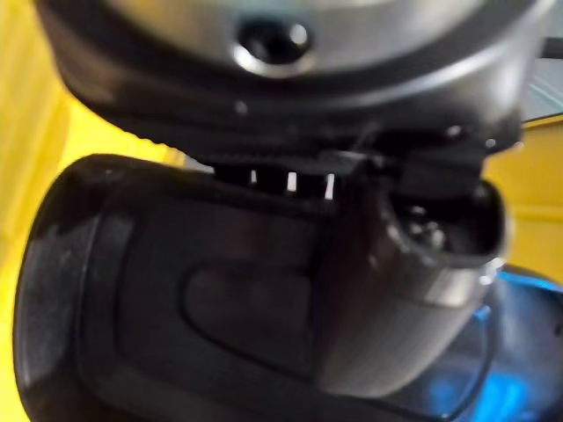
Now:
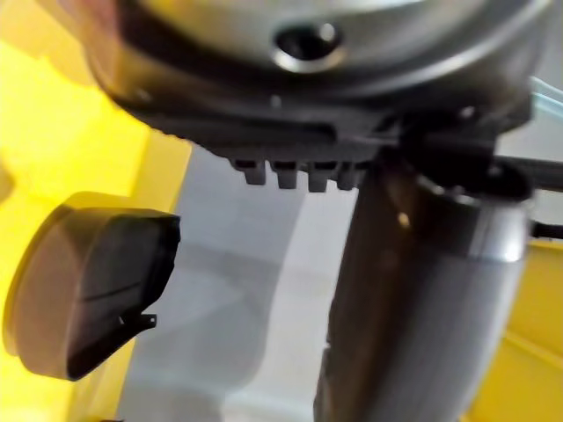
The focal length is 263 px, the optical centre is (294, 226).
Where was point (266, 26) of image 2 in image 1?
moved
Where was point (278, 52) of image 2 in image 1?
moved
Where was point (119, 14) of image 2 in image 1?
moved
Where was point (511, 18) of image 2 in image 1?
on the gripper
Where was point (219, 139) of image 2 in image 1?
on the gripper
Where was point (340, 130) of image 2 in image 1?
on the gripper
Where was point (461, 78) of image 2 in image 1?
on the gripper
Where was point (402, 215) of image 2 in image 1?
on the gripper
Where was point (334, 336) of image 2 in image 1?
on the gripper
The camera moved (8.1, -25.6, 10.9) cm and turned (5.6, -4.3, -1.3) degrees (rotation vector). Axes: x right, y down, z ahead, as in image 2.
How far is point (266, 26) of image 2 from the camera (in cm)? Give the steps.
In image 1: it moved, so can't triangulate
Estimated depth ≈ 3.7 cm
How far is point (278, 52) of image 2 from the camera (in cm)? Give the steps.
In image 1: it moved, so can't triangulate
Estimated depth ≈ 4.0 cm
